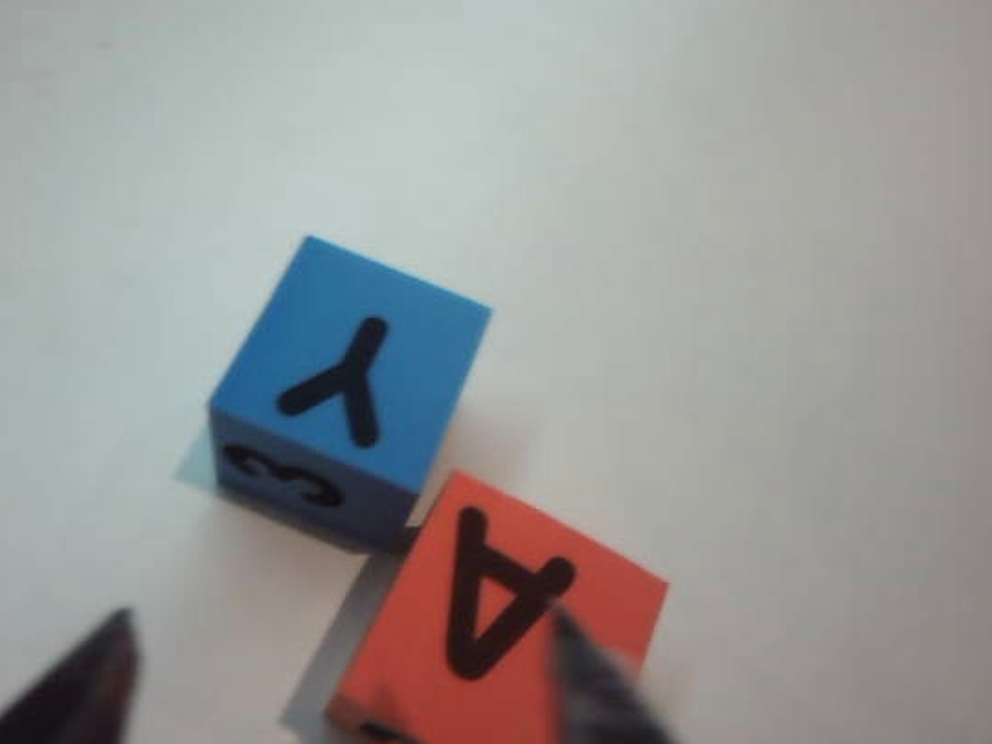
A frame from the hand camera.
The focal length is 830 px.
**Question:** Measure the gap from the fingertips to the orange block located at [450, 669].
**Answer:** 7.2cm in a straight line.

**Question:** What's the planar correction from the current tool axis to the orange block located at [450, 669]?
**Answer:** It's 1.5cm right and 5.7cm down.

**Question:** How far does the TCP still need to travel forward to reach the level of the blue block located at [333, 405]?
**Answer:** Around 8.4cm to go.

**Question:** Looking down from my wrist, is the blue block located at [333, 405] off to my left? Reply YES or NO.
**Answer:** YES

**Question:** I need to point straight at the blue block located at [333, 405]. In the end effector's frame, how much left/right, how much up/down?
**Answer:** Shift 1.1cm left and 2.8cm down.

